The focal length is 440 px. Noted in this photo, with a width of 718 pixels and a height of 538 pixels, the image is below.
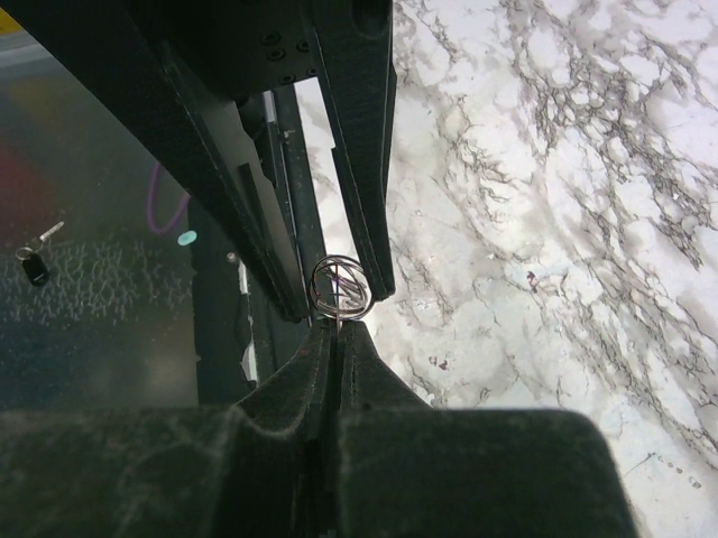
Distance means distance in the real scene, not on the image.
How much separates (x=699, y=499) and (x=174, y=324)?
20.54 inches

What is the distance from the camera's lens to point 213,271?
50.3 centimetres

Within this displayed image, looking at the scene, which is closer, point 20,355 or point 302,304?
point 302,304

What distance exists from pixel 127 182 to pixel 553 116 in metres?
0.556

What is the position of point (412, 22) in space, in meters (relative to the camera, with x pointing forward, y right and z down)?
(0.650, 0.074, -0.372)

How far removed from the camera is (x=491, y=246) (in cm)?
48.5

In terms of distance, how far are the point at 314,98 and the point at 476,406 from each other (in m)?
0.449

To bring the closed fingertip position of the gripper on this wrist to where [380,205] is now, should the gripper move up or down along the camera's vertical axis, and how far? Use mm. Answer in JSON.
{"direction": "up", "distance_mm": 37}

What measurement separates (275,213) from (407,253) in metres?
0.363

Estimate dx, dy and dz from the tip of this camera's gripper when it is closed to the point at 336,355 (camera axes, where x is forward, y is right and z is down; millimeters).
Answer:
(-41, -1, 1)

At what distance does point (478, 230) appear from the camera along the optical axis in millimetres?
494

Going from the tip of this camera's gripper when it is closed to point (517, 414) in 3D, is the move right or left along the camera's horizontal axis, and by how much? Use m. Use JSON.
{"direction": "right", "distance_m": 0.017}

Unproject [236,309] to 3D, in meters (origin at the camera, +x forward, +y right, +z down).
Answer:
(0.481, -0.138, 0.041)

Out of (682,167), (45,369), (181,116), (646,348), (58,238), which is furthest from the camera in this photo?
(58,238)

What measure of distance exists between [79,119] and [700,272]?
2.665ft

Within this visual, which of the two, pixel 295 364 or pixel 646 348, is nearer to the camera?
pixel 295 364

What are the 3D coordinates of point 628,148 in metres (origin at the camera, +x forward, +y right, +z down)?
(0.522, 0.320, -0.149)

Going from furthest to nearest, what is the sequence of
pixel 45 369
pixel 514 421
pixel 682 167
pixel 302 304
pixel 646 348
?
pixel 682 167
pixel 45 369
pixel 646 348
pixel 302 304
pixel 514 421

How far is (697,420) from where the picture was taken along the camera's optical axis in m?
0.393

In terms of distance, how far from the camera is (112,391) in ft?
1.492

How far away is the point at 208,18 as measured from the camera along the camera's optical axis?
106mm

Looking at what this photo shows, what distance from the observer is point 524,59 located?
1.962 ft

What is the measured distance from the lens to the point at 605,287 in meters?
0.453

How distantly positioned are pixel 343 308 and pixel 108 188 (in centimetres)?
54.7

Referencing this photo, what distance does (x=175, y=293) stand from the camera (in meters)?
0.497

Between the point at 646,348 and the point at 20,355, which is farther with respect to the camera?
the point at 20,355

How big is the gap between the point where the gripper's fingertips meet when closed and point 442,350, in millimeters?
311
